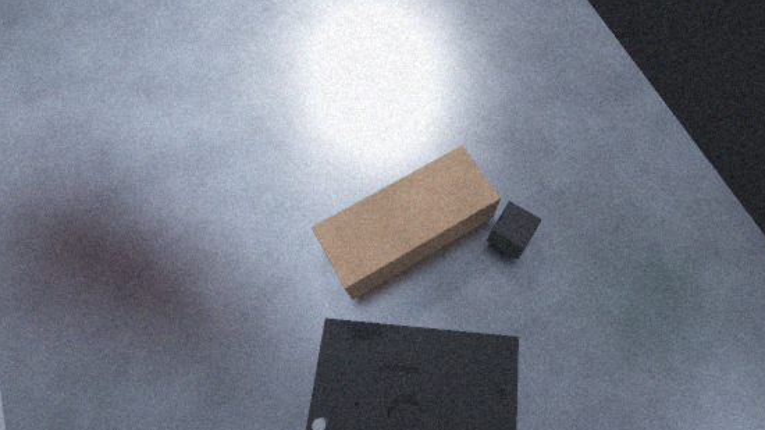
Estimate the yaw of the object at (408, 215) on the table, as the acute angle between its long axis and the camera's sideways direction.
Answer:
29°.
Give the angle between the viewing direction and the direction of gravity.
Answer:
20°.
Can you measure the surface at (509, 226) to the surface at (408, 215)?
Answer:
3.8 inches.
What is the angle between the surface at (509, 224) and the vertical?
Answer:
90°.
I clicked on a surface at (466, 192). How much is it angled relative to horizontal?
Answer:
0°.
